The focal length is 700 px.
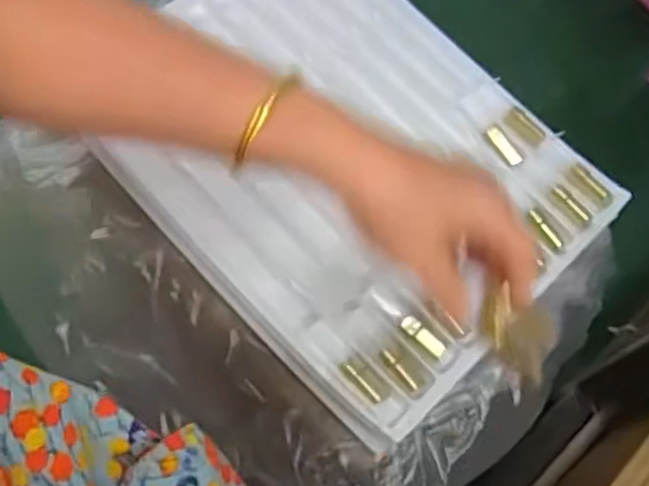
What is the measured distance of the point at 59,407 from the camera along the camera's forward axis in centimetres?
36.4

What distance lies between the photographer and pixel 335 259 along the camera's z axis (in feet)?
1.797

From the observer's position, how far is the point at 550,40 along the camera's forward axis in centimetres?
140.1

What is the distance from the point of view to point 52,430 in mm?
357

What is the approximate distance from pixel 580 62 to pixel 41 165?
43.82 inches

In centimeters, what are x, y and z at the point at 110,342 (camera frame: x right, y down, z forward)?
(-18.8, 8.7, 61.6)

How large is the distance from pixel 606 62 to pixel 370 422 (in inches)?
43.70

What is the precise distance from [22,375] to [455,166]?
0.242m

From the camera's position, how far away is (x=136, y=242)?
60.1cm

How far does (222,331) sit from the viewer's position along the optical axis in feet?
1.918

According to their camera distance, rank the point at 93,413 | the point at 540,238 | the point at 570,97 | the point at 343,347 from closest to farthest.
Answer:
the point at 93,413, the point at 343,347, the point at 540,238, the point at 570,97

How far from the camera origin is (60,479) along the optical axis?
35.3cm

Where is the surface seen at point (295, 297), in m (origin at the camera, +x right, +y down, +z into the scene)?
(-0.023, 0.042, 0.540)

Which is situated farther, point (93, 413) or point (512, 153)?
point (512, 153)

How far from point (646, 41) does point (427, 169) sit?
120.4cm

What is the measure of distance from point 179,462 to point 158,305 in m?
0.212

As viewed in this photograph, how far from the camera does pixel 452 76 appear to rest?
630 mm

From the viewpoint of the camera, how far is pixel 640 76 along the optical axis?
52.22 inches

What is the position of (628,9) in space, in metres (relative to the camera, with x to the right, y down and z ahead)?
(0.601, -0.461, 1.351)

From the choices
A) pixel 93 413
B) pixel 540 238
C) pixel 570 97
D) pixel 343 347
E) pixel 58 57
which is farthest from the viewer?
pixel 570 97

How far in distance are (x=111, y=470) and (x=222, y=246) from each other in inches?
7.56

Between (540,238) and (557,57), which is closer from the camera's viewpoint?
(540,238)

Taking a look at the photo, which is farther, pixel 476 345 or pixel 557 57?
pixel 557 57
